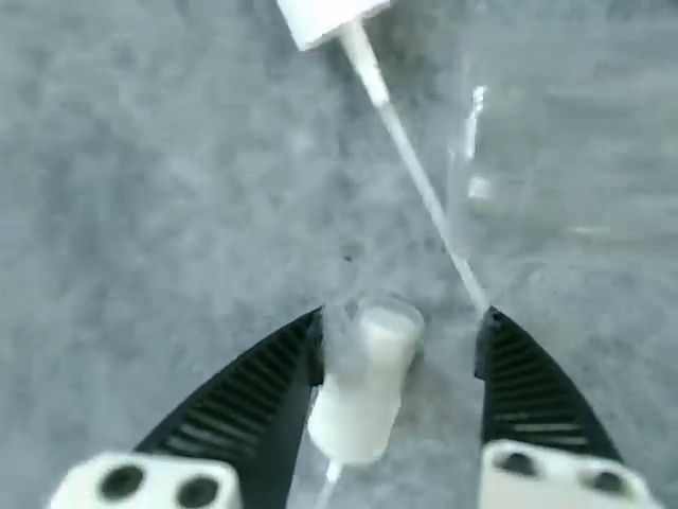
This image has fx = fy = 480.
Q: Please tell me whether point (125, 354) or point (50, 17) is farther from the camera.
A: point (125, 354)
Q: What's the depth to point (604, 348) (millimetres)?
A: 125
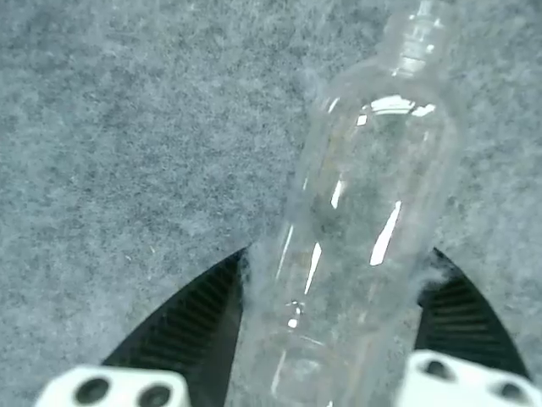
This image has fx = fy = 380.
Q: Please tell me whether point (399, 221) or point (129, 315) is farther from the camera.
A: point (129, 315)
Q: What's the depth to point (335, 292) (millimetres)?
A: 124
